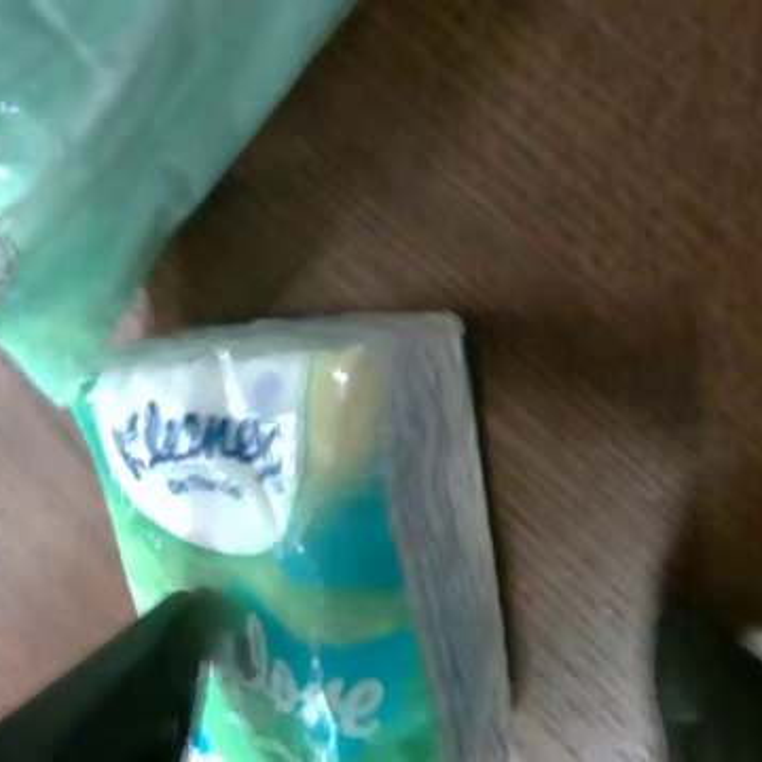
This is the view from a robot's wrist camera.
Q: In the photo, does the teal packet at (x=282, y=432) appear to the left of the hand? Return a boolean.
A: true
